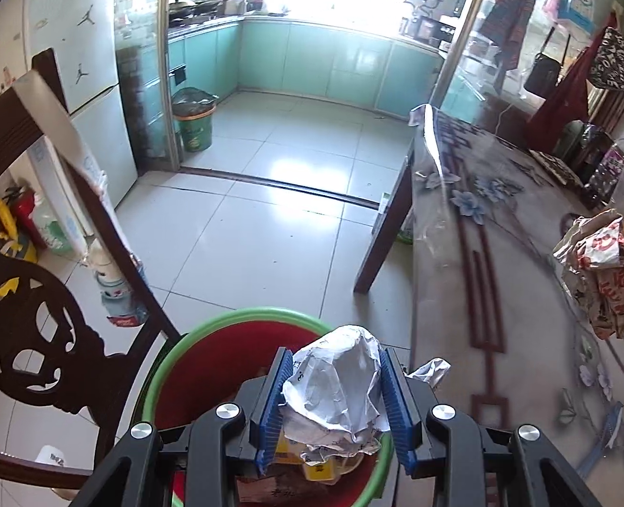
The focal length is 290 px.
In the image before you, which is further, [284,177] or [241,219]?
[284,177]

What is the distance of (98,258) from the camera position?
1.248 ft

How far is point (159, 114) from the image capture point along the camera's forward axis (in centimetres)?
128.6

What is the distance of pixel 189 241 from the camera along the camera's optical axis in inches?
47.98

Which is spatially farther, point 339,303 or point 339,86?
point 339,86

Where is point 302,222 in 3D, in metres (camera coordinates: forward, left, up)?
(1.356, 0.044, 0.144)

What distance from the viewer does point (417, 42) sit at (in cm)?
179.8

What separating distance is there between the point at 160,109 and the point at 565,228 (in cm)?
169.6

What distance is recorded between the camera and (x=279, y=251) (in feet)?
4.030

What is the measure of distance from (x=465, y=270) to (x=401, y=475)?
0.210 m

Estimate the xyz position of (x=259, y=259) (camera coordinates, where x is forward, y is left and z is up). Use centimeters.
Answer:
(119.2, 21.6, -2.3)

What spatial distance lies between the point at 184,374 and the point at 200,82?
7.181 feet

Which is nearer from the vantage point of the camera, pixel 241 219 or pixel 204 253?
pixel 204 253

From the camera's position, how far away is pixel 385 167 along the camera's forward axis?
5.811 feet

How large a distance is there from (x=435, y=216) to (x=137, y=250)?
1243 millimetres

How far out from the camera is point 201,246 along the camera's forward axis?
120.4 cm

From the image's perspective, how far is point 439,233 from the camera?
0.320 metres

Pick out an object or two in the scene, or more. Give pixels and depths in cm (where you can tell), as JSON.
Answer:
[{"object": "carved wooden chair", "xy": [26, 336]}, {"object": "crumpled white paper ball", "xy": [336, 393], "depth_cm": 9.7}]
